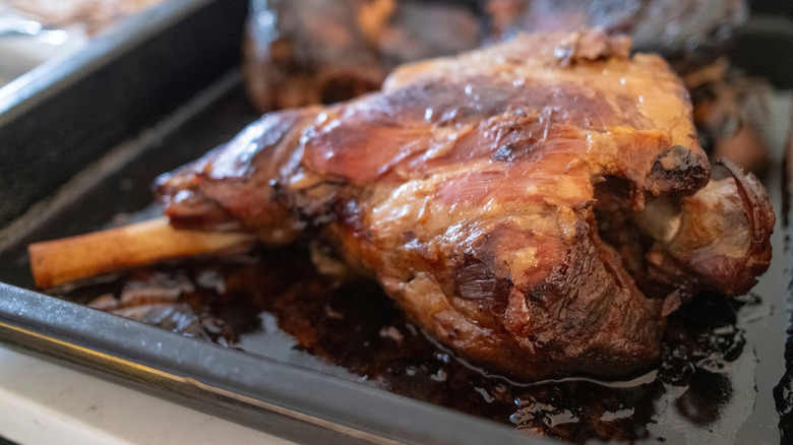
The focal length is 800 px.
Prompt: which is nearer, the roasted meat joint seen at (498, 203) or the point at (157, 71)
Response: The roasted meat joint seen at (498, 203)

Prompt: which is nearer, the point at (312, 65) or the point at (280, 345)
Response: The point at (280, 345)

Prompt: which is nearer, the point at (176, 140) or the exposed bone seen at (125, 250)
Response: The exposed bone seen at (125, 250)

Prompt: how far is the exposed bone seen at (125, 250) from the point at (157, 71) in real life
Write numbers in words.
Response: Thirteen centimetres

